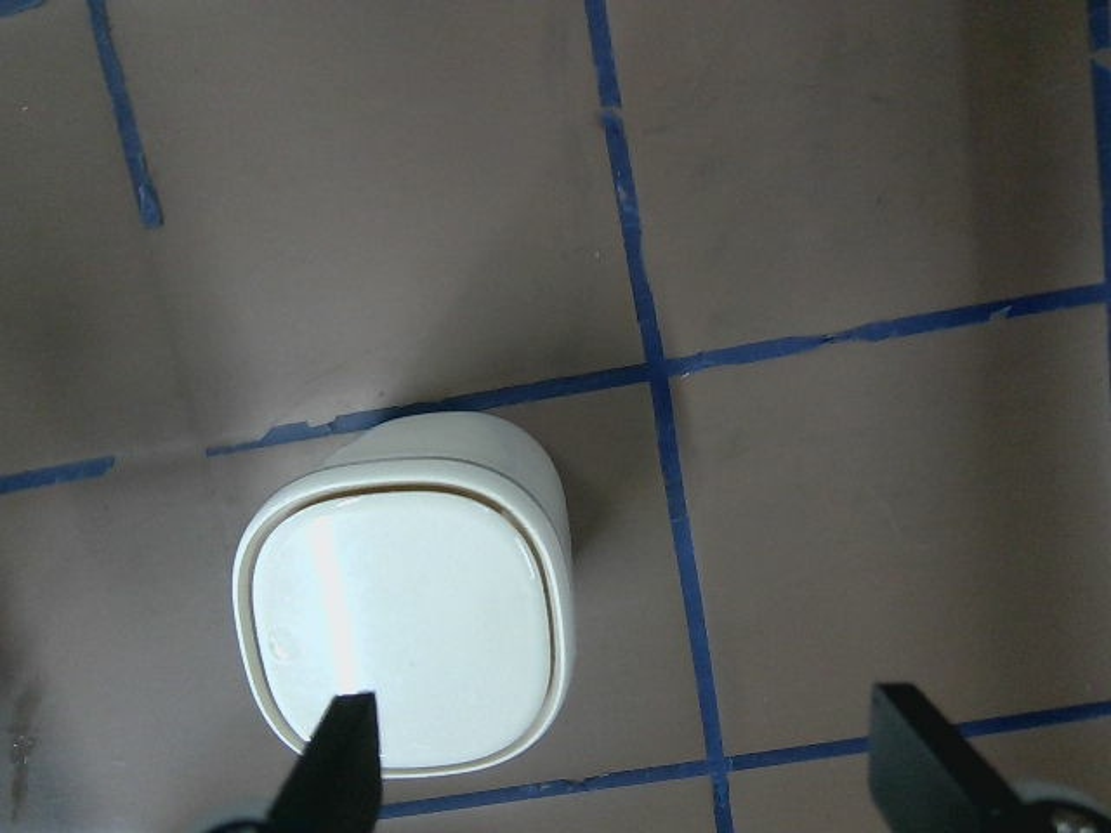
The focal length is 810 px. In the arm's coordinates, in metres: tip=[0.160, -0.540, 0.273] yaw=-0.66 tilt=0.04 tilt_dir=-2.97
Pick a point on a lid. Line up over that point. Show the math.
Lid: pixel (407, 597)
Spot straight below the gripper: (598, 449)
Offset right in the picture ~ -0.074 m
Offset up in the picture ~ -0.030 m
Picture right, in the arm's axes = (cos(yaw), sin(yaw)) = (cos(-0.66), sin(-0.66)) = (0.790, -0.613)
Picture up, in the arm's axes = (-sin(yaw), cos(yaw)) = (0.613, 0.790)
Move = offset right * picture right + offset up * picture up = -0.074 * (0.790, -0.613) + (-0.030) * (0.613, 0.790) = (-0.077, 0.022) m
Target = tip + move = (0.160, -0.540) + (-0.077, 0.022) = (0.083, -0.518) m
Distance to move = sqrt((-0.077)**2 + 0.022**2) = 0.080 m
Already lined up (within 0.02 m)? 0.080 >= 0.02, so no
